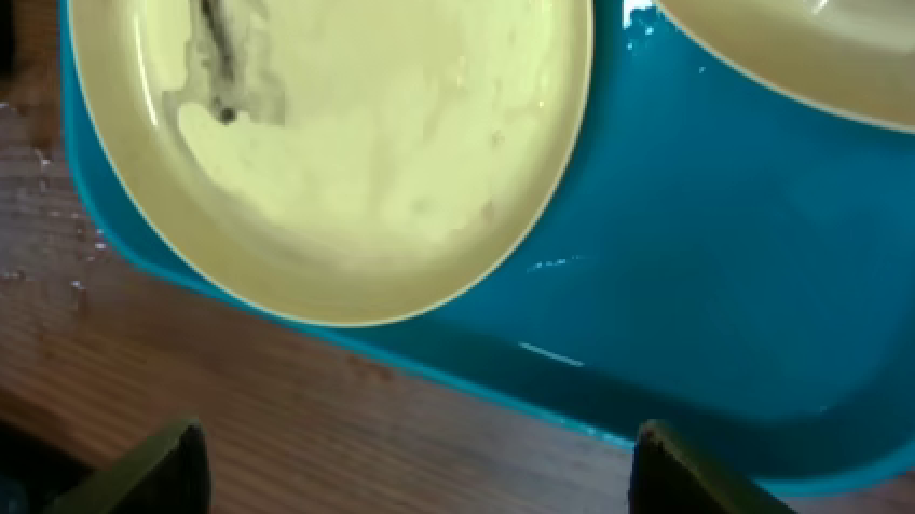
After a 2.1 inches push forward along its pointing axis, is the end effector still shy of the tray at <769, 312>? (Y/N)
Y

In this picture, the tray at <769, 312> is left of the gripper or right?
right

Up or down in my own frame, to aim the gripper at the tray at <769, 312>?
down

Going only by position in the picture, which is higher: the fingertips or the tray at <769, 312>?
the tray at <769, 312>

